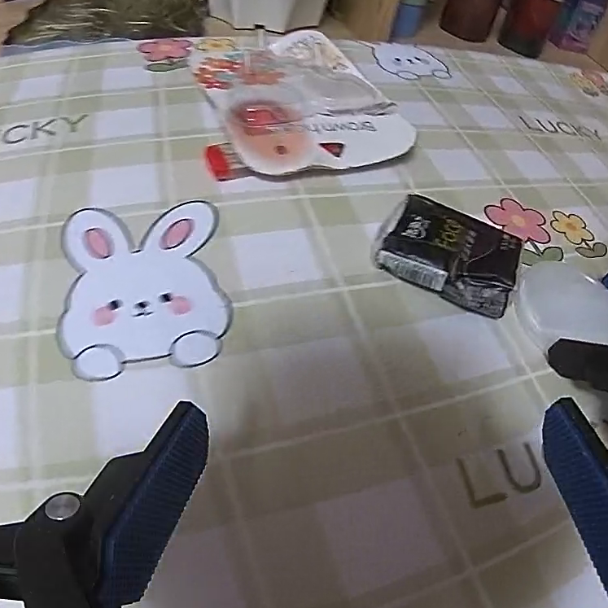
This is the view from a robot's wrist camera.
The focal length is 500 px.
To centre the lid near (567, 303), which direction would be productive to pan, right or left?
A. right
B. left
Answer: A. right
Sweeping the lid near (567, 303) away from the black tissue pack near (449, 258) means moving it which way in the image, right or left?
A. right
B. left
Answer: A. right
